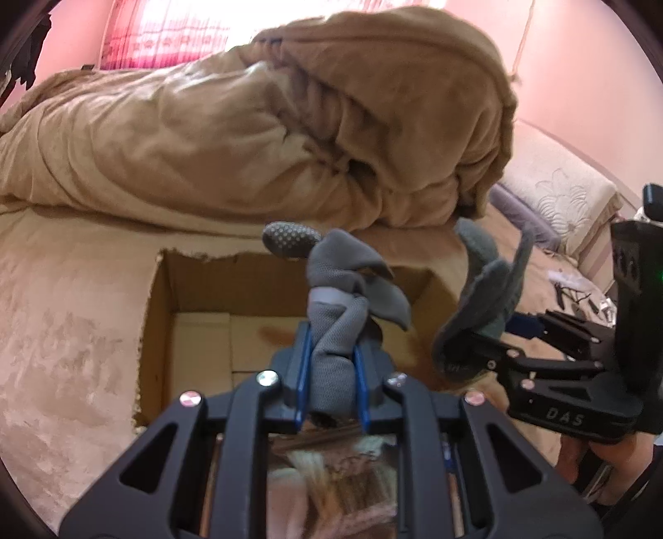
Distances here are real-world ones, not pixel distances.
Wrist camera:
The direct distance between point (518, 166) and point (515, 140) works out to 0.17 metres.
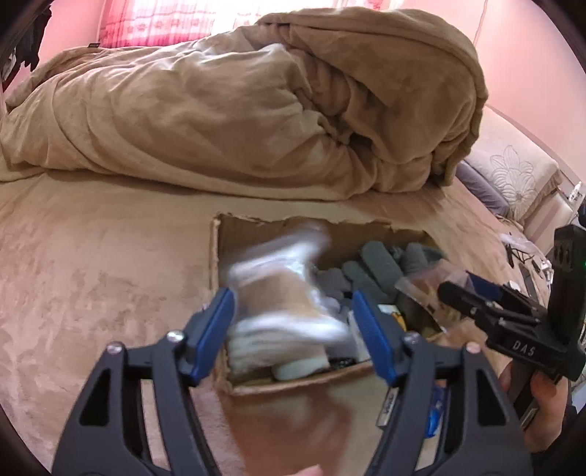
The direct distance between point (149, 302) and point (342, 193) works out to 0.32 metres.
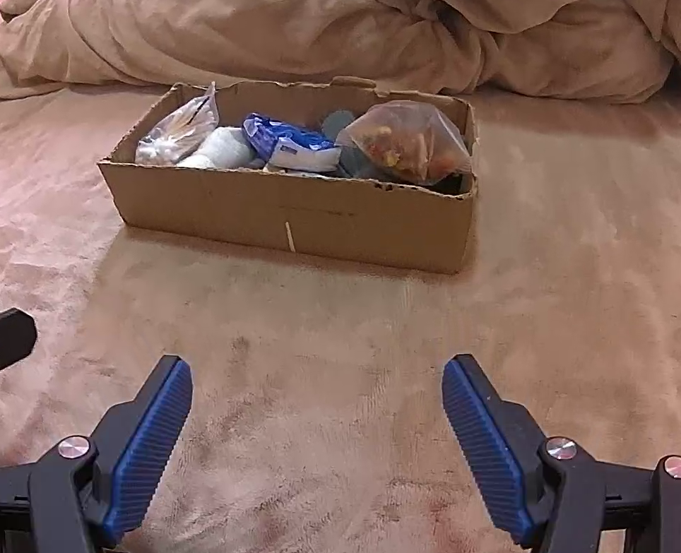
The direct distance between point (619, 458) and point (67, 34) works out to 0.80 metres.
